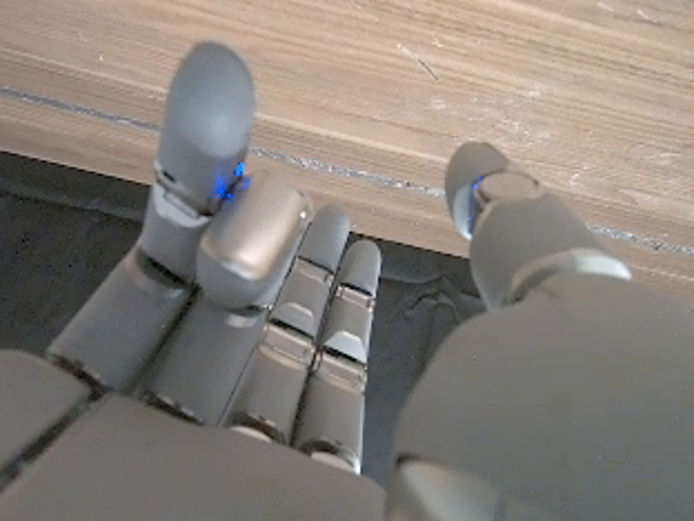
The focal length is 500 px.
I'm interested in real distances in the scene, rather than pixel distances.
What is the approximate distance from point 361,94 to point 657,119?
0.159 metres

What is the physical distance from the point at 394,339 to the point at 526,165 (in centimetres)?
38.6

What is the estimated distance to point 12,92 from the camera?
1.373 feet

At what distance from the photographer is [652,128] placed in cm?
29.8

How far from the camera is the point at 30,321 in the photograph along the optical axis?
64.6 centimetres

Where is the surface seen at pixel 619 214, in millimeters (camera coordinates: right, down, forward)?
(223, -33, 444)

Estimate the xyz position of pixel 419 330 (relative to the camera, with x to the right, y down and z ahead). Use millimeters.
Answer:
(101, 96, 728)

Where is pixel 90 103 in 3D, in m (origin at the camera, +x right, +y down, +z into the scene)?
(-0.218, -0.122, 0.411)

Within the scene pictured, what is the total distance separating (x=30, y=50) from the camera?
13.10 inches

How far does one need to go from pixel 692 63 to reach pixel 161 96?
32.0 centimetres

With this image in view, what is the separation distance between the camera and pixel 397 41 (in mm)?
257

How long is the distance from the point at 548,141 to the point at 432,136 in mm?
72

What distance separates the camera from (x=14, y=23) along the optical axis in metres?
0.303

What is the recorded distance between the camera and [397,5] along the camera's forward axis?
233 millimetres

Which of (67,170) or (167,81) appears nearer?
(167,81)

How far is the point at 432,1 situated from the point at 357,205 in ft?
1.120

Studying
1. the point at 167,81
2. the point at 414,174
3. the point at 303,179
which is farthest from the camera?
the point at 303,179

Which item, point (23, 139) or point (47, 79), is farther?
point (23, 139)

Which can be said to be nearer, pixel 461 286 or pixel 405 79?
pixel 405 79

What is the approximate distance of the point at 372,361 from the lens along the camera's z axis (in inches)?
28.13

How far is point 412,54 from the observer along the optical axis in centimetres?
26.7

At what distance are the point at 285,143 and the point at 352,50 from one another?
15.8cm

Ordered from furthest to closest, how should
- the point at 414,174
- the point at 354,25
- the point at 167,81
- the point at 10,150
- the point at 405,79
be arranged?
1. the point at 10,150
2. the point at 414,174
3. the point at 167,81
4. the point at 405,79
5. the point at 354,25
